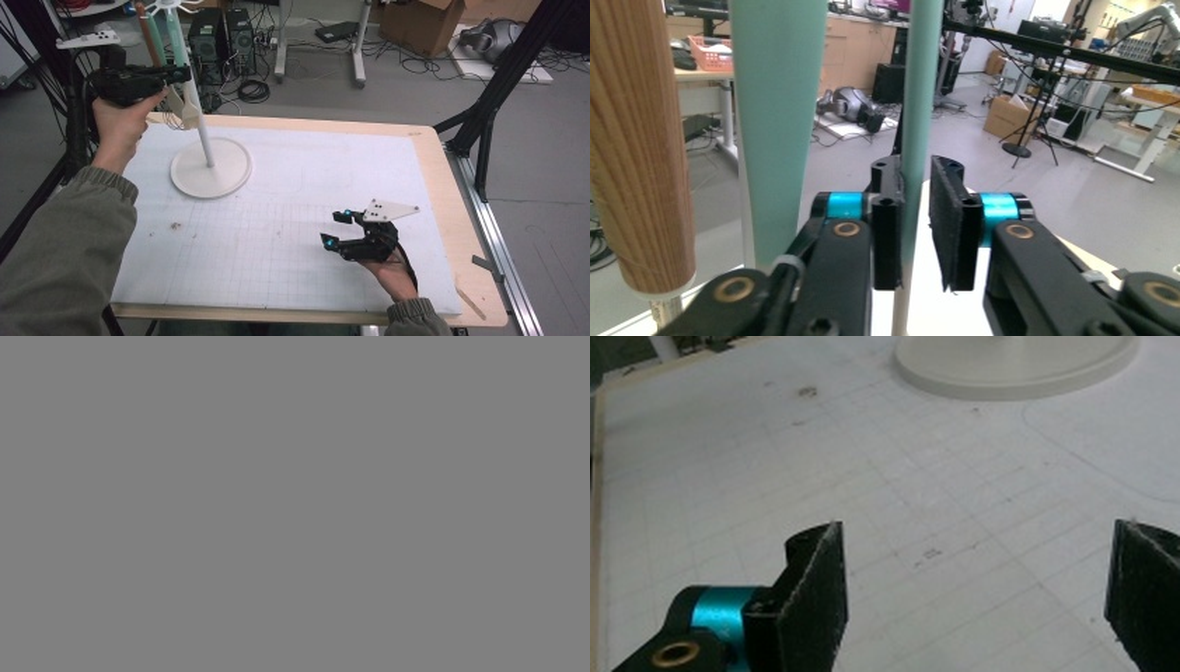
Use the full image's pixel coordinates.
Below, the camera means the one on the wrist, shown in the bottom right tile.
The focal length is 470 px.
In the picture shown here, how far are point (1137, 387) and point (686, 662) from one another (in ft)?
1.133

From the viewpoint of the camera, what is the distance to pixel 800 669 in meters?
0.075

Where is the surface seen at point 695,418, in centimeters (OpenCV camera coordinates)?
(-15.9, -7.2, 42.2)

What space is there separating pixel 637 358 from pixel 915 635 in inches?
103.37

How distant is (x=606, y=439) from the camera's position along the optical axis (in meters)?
0.424

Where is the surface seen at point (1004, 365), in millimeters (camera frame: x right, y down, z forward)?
(92, -106, 364)

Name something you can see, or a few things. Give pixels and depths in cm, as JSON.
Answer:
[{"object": "white gridded mat", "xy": [991, 507], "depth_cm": 25.4}]

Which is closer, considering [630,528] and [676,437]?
[630,528]

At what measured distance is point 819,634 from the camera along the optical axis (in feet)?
0.284

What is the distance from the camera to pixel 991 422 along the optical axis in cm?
32.2

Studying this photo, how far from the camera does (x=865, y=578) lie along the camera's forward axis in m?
0.231

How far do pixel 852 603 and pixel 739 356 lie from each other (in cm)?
38.8

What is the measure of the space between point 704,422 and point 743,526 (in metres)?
0.164

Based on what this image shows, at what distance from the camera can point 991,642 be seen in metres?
0.188

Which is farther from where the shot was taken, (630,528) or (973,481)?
(630,528)

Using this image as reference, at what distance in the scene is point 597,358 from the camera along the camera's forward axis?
2.386 meters

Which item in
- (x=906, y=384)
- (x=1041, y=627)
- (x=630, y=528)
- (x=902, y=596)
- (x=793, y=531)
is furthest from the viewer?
(x=906, y=384)

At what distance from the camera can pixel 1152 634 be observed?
8.1 cm
